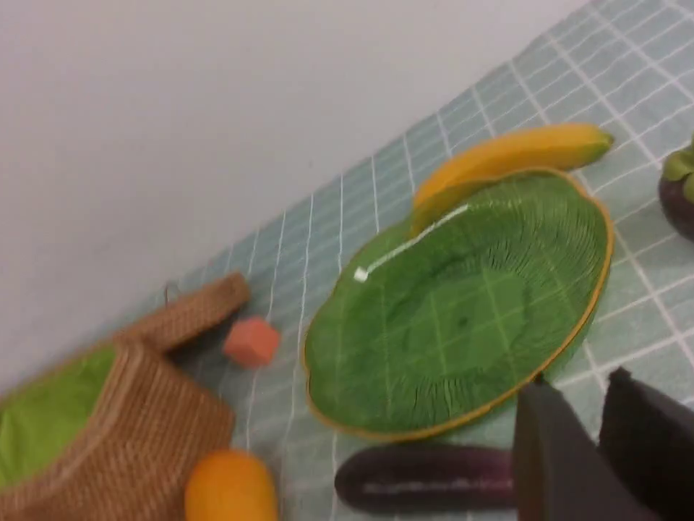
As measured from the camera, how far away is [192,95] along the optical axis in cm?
77.7

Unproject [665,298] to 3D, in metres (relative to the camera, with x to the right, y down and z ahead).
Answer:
(0.189, 0.023, 0.399)

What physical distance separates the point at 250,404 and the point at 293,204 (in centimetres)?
34.8

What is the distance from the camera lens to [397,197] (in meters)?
0.709

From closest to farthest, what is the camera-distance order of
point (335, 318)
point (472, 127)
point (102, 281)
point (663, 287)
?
point (663, 287) < point (335, 318) < point (472, 127) < point (102, 281)

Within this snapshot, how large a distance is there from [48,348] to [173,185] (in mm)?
404

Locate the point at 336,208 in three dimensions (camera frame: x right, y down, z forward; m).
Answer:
(-0.013, -0.063, 0.789)

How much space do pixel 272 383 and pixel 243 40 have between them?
38.7cm

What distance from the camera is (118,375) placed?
0.477m

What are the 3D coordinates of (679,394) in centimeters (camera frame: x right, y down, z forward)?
(17.5, 7.1, 35.2)

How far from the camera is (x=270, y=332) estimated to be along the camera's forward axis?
645mm

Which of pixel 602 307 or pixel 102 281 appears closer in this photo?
pixel 602 307

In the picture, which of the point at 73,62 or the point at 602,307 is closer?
the point at 602,307

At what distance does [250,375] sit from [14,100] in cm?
45.3

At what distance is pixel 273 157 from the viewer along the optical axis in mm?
835

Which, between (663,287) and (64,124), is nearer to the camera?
(663,287)

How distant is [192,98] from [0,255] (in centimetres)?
39.5

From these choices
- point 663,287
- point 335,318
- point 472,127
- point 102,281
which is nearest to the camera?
point 663,287

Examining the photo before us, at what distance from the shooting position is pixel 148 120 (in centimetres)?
79.7

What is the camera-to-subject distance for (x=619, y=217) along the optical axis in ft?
1.547

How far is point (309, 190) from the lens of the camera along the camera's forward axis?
0.867 m

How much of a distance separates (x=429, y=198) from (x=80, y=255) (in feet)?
1.917

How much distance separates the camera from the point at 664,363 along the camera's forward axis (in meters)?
0.370
